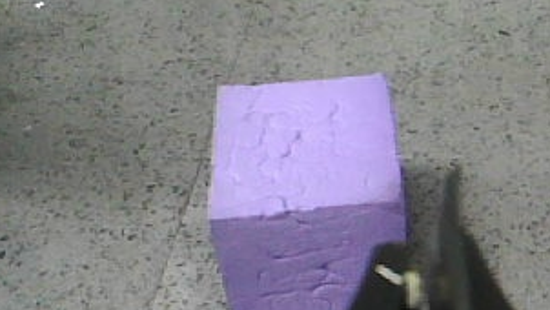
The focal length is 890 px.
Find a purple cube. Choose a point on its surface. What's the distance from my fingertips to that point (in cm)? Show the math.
Where the fingertips would meet: pixel (432, 309), depth: about 11.7 cm
Purple cube: pixel (308, 179), depth: about 27.4 cm
Forward = object depth - fingertip depth = 27.4 - 11.7 = 15.7 cm
Right of the fingertips: about -3.4 cm
Down from the fingertips: about 0.4 cm
Distance = sqrt(forward^2 + right^2 + down^2) = sqrt(15.7^2 + (-3.4)^2 + 0.4^2) = 16.1 cm
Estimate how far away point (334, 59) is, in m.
0.41
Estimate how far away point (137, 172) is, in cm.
36.1
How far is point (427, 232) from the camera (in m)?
0.33
